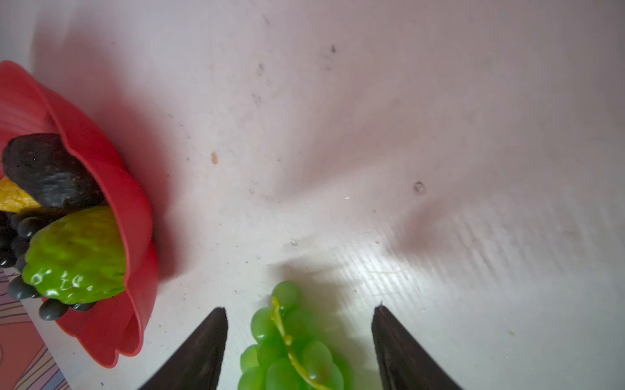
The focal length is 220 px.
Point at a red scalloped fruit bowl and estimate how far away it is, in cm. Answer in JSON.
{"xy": [109, 328], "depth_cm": 22.3}
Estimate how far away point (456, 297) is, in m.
0.107
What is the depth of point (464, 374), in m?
0.114
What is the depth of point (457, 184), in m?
0.095
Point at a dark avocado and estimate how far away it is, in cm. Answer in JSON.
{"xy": [53, 168], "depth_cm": 15.5}
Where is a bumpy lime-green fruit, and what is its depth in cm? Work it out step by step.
Location: (75, 270)
Edges: (61, 218), (83, 302)
Apparent size = √((83 - 61)² + (302 - 218)²) = 87 px
Actual size ≈ 6.2 cm
Distance from the camera = focal length · actual size / apparent size = 220 · 6.2 / 87 = 15.7 cm
